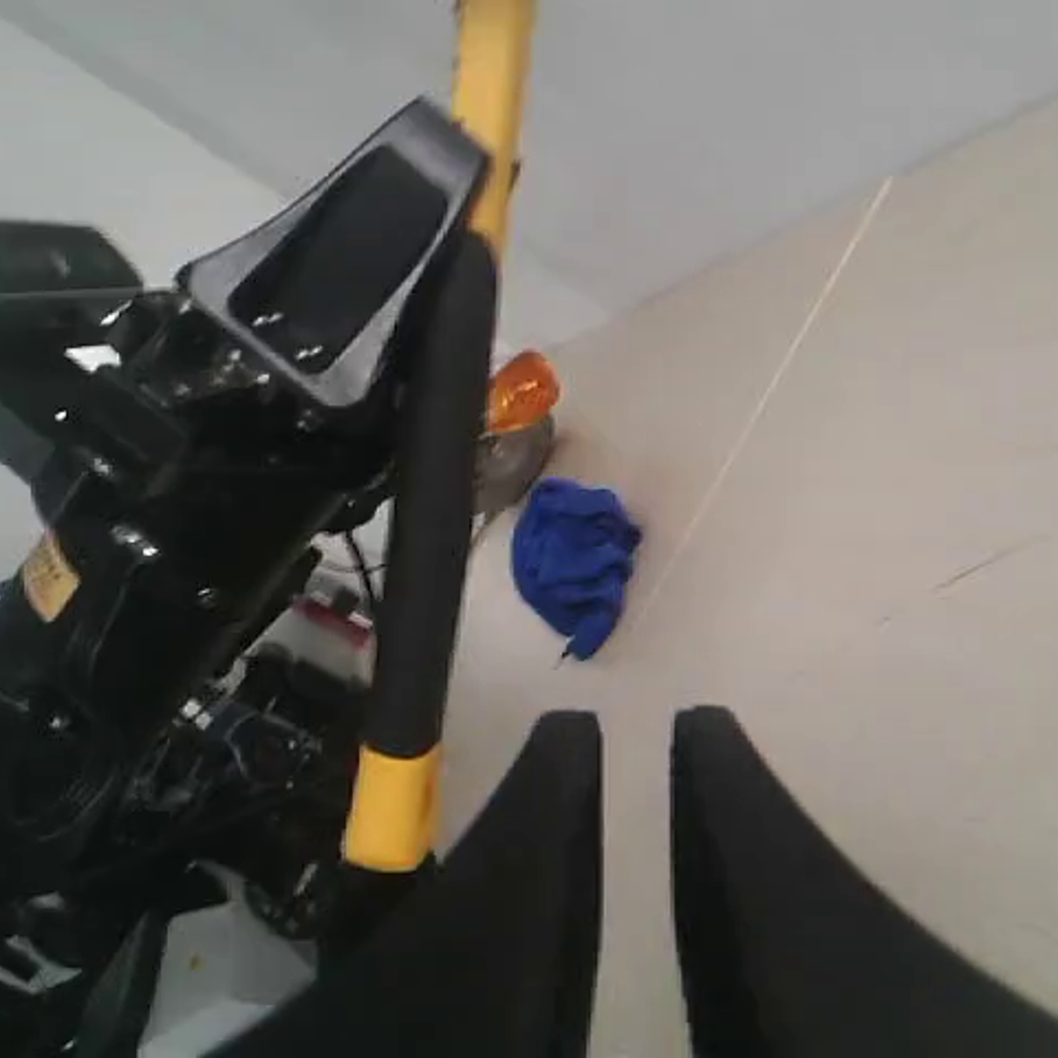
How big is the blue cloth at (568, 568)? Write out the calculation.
Physical span ~ 12.7 cm
Edges: (553, 626), (589, 490)
Span in the image = sqrt((589 - 553)**2 + (626 - 490)**2) = 141 px
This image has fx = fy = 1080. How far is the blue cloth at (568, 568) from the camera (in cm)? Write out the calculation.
Distance from the camera = focal length * physical span / span in the image = 1080 * 12.7 / 141 = 97.3 cm
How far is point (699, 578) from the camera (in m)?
0.787
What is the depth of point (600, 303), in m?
1.609
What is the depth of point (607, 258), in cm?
143.5
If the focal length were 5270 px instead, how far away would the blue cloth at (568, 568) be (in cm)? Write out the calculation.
Distance from the camera = focal length * physical span / span in the image = 5270 * 12.7 / 141 = 474.7 cm
